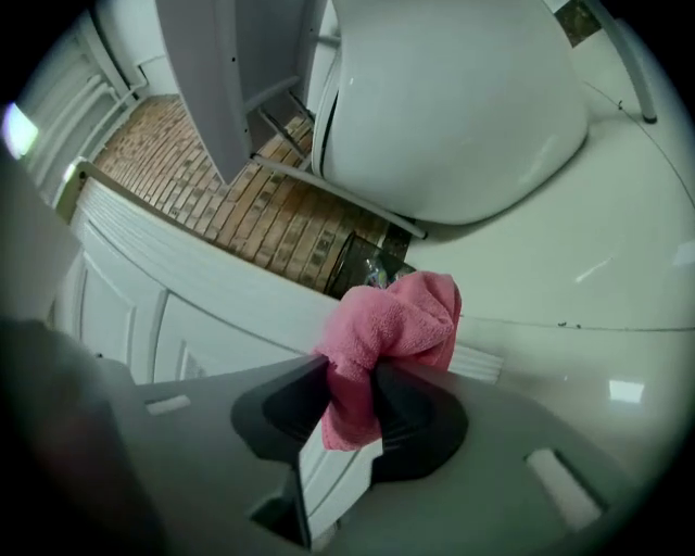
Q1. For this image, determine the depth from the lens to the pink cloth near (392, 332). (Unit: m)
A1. 0.092

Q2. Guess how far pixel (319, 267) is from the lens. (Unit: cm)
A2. 61.7

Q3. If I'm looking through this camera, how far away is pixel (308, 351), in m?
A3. 0.121

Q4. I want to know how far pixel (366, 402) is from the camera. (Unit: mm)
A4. 90

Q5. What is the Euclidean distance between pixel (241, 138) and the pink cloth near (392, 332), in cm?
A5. 64.8

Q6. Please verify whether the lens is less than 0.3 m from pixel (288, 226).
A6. No.

